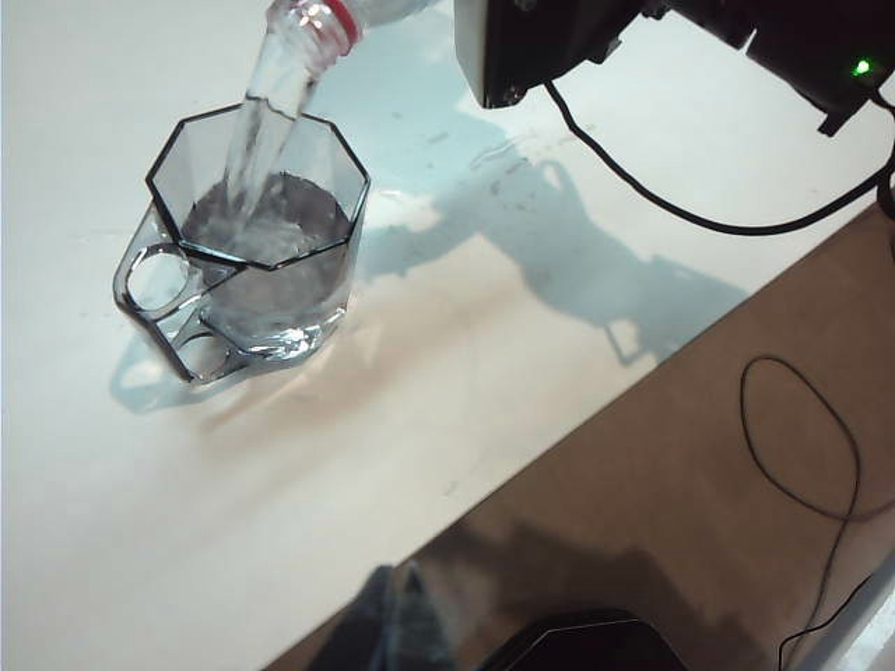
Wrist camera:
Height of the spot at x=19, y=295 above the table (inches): 0.0
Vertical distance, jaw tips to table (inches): 7.9
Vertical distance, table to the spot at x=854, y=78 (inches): 6.8
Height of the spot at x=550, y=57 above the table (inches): 5.6
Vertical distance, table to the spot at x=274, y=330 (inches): 1.3
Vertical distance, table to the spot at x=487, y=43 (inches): 5.8
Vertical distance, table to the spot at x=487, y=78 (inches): 5.3
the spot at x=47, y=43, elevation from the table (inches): 0.0
